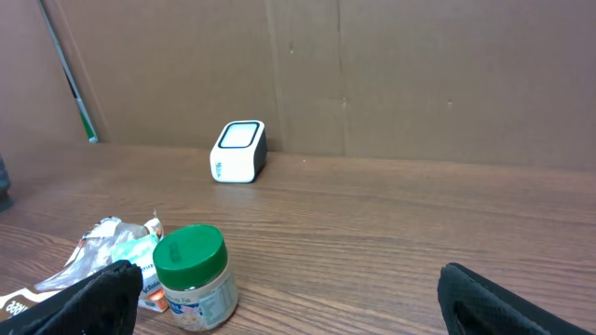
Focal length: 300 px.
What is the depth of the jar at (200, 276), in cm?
25.7
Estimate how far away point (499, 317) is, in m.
0.068
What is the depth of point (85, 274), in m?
0.347
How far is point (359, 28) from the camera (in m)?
0.535
